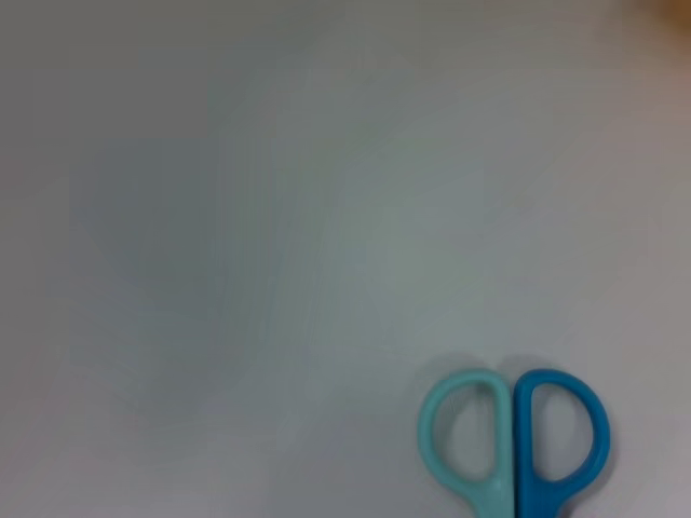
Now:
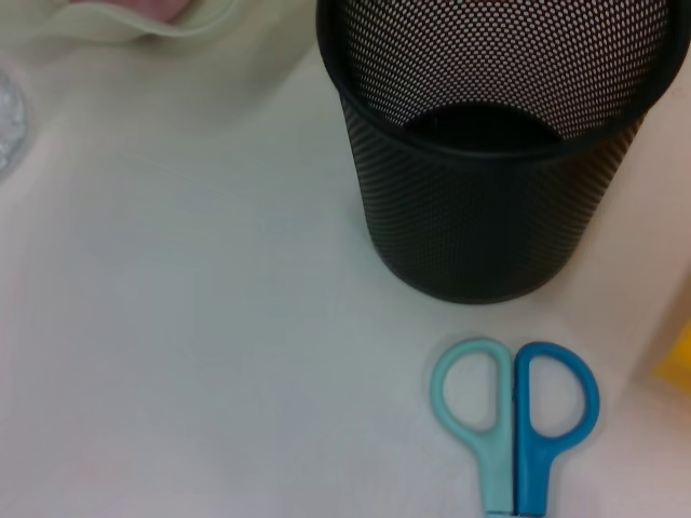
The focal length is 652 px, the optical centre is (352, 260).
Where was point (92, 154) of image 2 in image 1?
out of view
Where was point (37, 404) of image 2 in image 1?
out of view
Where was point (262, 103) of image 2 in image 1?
out of view
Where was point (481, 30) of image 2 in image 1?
out of view
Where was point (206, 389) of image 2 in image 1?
out of view
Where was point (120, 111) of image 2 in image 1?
out of view
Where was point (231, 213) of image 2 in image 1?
out of view
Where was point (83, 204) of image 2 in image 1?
out of view
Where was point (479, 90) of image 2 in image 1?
out of view
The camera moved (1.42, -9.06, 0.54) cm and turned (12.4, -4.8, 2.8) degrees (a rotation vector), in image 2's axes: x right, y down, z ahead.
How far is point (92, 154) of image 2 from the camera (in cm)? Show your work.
Same point in image 1: out of view, so can't triangulate
Depth by eye ~ 26.8 cm
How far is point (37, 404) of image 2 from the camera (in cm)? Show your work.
Same point in image 1: out of view, so can't triangulate
Depth by eye ~ 23.0 cm
